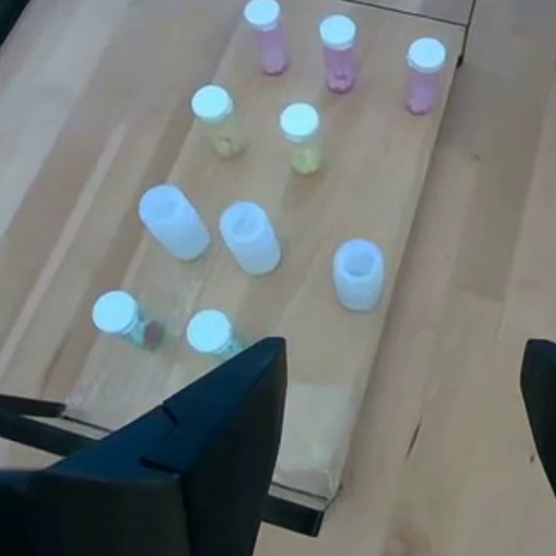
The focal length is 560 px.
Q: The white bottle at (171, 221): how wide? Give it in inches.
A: 1.3
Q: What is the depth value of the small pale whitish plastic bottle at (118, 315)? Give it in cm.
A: 34.0
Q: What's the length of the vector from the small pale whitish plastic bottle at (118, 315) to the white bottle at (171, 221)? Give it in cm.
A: 7.0
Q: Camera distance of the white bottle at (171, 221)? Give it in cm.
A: 36.6
